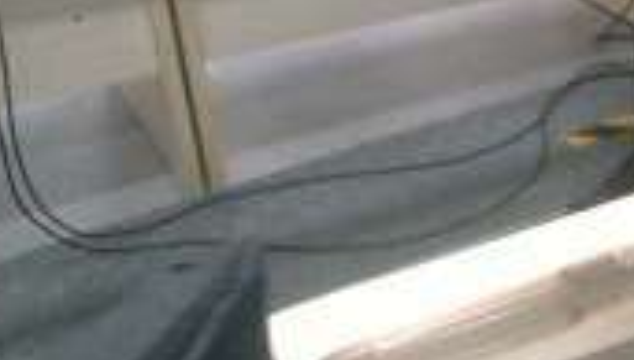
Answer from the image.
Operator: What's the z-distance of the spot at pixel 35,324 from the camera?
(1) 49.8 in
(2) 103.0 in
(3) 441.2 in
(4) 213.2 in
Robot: 1
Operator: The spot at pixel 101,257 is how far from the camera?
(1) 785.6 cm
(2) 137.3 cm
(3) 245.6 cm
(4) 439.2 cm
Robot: 2
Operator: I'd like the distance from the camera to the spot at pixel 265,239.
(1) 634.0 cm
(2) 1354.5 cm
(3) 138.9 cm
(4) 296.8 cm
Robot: 3
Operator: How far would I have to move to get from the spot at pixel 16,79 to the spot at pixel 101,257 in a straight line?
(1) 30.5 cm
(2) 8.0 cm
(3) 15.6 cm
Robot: 1
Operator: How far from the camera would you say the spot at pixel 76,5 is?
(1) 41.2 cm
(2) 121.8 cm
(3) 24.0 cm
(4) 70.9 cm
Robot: 2
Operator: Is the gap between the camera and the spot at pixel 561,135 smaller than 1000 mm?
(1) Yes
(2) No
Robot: 2
